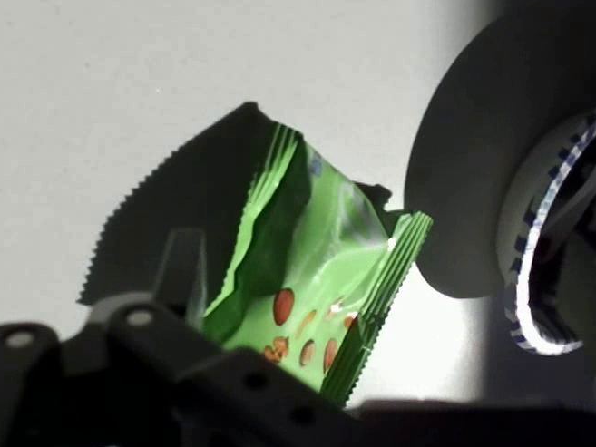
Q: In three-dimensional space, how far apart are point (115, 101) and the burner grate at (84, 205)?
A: not in view
Q: distance camera point (547, 111)
A: 13.3 inches
Q: Where in the image do you see a sachet, and how far from the camera (in inches)?
A: (324, 253), 9.5 inches
